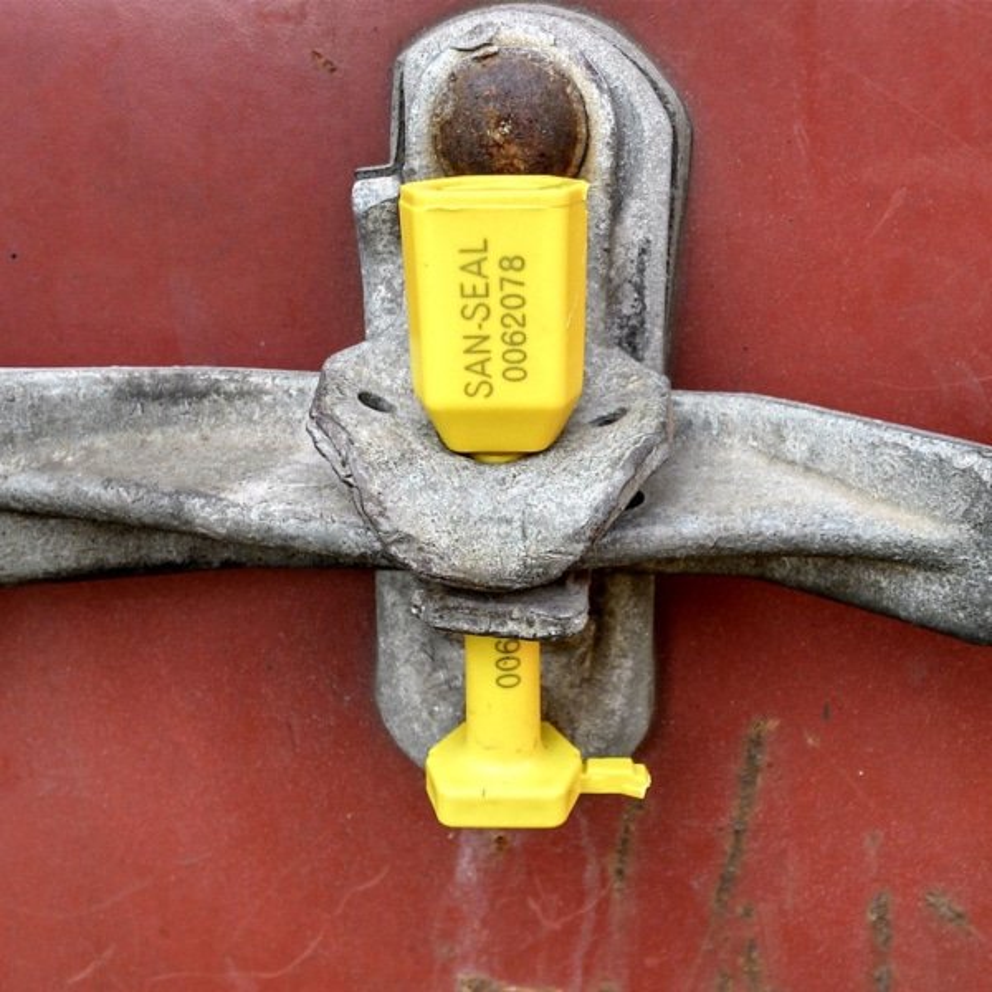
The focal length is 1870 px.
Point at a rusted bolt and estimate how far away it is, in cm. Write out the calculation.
Pixel: (510, 116)
Edge pixels: (434, 111), (586, 121)
Size in pixels = √((586 − 434)² + (121 − 111)²) = 152 px
Physical size ≈ 2.1 cm
Distance from the camera = focal length × physical size / size in pixels = 1870 × 2.1 / 152 = 25.8 cm
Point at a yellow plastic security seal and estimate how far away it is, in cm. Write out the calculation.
Pixel: (500, 414)
Edge pixels: (490, 176), (519, 825)
Size in pixels = √((519 − 490)² + (825 − 176)²) = 650 px
Physical size ≈ 8.1 cm
Distance from the camera = focal length × physical size / size in pixels = 1870 × 8.1 / 650 = 23.3 cm
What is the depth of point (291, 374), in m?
0.278
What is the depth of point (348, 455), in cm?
24.4
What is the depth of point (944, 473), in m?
0.256
